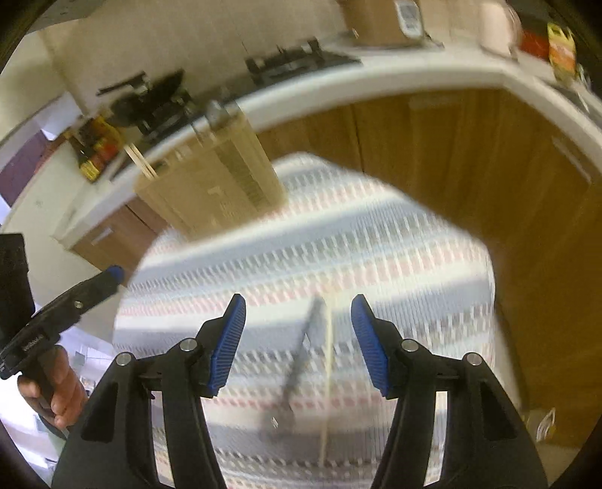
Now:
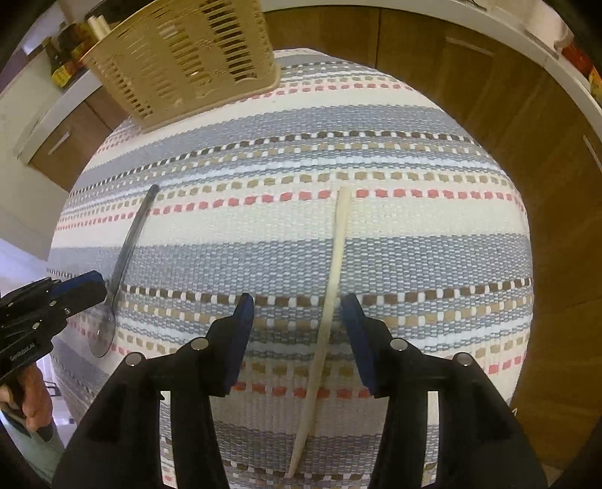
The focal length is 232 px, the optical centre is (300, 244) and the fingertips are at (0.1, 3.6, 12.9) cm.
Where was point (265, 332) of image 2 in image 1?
[286, 371]
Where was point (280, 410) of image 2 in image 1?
[304, 418]
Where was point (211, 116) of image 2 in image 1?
[242, 233]
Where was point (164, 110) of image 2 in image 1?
[205, 228]
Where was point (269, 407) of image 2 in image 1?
[297, 416]
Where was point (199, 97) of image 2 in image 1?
[230, 219]
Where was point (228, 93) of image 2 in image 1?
[251, 215]
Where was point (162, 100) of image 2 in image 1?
[202, 221]
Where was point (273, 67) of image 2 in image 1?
[279, 192]
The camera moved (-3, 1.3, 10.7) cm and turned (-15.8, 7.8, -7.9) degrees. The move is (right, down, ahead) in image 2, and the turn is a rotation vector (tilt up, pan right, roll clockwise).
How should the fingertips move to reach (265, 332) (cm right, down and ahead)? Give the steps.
Same point in image 1: (286, 371)
Lens distortion: too large to triangulate
Depth by eye: about 13.3 cm
Right of the camera: about -2.1 cm
Down from the camera: about 5.4 cm
Offset = (right, down, depth) - fingertips = (-2.1, 5.4, 13.3) - (0.1, 3.6, 12.9) = (-2.2, 1.8, 0.4) cm
Between the fingers? maybe
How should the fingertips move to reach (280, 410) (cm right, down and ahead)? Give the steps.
Same point in image 1: (304, 418)
Lens distortion: too large to triangulate
Depth by eye: about 11.6 cm
Right of the camera: about -1.2 cm
Down from the camera: about 10.3 cm
Offset = (right, down, depth) - fingertips = (-1.2, 10.3, 11.6) - (0.1, 3.6, 12.9) = (-1.3, 6.7, -1.3) cm
Between the fingers? no
